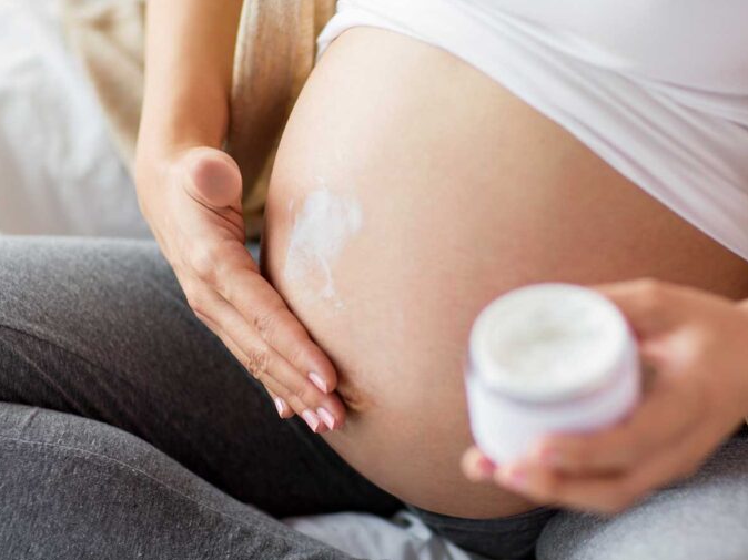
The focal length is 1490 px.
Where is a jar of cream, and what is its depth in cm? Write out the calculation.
Location: (547, 366)
Opposite edges: (472, 419), (623, 315)
Size in pixels = √((623 − 472)² + (419 − 315)²) = 183 px
Real size ≈ 7.2 cm
Depth = focal length × real size ÷ size in pixels = 1490 × 7.2 ÷ 183 = 58.6 cm
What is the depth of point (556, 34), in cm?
75.1
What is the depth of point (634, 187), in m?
0.74
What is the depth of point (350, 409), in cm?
80.3
